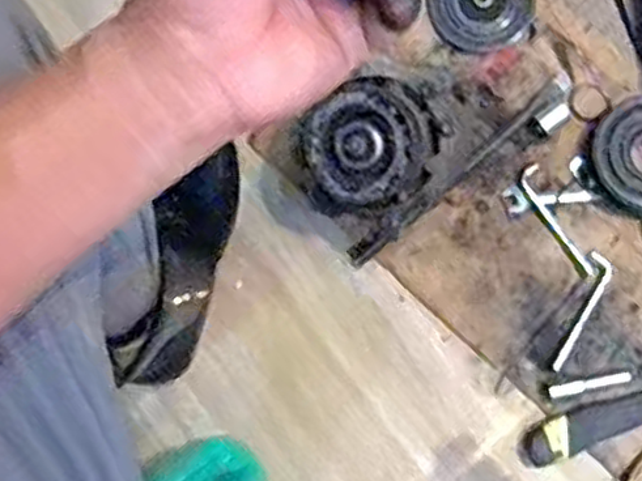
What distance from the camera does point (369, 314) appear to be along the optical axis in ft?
2.628

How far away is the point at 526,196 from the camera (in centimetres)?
79.5

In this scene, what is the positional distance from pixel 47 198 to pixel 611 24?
0.654 metres

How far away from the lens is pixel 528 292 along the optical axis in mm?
785

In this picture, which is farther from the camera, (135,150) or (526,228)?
(526,228)

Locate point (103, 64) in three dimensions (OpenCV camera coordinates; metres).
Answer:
(-0.075, -0.062, 0.309)

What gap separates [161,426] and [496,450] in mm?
309

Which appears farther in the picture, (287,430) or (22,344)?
(287,430)

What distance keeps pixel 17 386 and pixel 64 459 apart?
41mm

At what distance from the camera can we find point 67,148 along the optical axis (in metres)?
0.315

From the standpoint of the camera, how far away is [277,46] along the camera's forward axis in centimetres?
31.6

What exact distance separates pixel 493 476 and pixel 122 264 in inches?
15.47

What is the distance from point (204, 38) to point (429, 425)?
0.564 meters

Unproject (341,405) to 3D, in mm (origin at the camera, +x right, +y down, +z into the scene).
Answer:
(21, 155, 803)

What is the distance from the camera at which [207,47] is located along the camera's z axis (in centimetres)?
30.3

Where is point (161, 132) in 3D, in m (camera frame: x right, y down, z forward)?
(-0.057, -0.039, 0.318)

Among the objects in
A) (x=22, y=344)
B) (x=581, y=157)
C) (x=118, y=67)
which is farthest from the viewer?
(x=581, y=157)

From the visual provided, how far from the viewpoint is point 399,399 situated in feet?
2.613

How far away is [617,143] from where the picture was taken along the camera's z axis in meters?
0.769

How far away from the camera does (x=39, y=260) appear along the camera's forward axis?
33.9 cm

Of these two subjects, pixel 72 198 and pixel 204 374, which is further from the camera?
pixel 204 374

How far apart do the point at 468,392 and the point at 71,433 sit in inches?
17.70

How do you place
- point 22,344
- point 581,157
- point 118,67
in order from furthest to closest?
point 581,157 → point 22,344 → point 118,67
